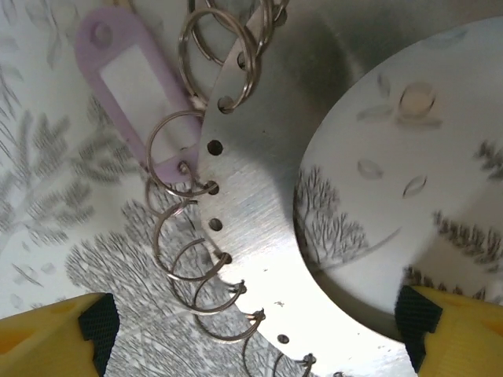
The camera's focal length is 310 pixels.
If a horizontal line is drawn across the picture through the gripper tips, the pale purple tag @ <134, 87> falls above it.
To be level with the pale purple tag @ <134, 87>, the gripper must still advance 2.0 cm.
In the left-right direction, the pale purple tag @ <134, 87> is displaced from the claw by 3.4 cm to the left.
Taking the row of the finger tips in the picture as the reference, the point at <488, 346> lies below it.
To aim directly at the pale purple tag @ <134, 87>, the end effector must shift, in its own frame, up.
